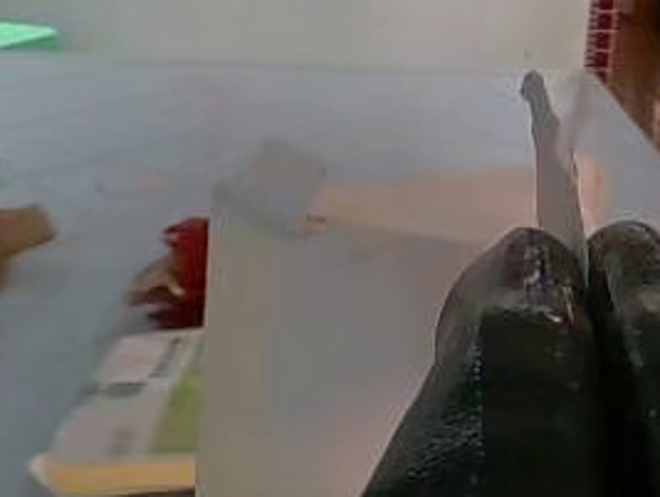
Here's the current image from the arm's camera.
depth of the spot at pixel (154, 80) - 95.1 cm
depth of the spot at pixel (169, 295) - 47.3 cm
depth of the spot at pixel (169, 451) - 35.5 cm
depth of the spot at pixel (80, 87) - 93.5 cm
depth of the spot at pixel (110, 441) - 36.3 cm
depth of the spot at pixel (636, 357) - 6.9 cm
